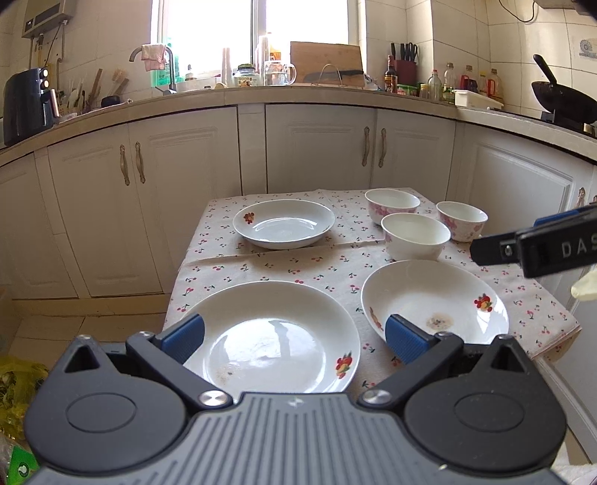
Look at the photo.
**Question:** At what distance from the camera does point [160, 314] appear?
**Answer:** The distance between the lens and point [160, 314] is 107.7 centimetres.

**Question:** At what distance from the camera does point [388, 356] appear?
**Answer:** The distance between the lens and point [388, 356] is 25.7 centimetres.

**Question:** At what distance from the camera does point [248, 38] appear?
**Answer:** The distance between the lens and point [248, 38] is 109.8 centimetres.

**Question:** At what distance from the camera does point [224, 139] appear?
**Answer:** The distance between the lens and point [224, 139] is 81.3 centimetres.

**Question:** At what distance from the camera does point [199, 197] appear?
**Answer:** The distance between the lens and point [199, 197] is 88.8 centimetres.

**Question:** At what distance from the camera does point [440, 356] appear?
**Answer:** The distance between the lens and point [440, 356] is 7.4 centimetres.

**Question:** Point [116, 299] is how far from the camera?
**Answer:** The camera sees point [116, 299] at a depth of 100.5 centimetres.

**Question:** How far is it from point [160, 314] over to point [440, 356]?
**Answer:** The distance separating point [160, 314] and point [440, 356] is roughly 120.7 centimetres.

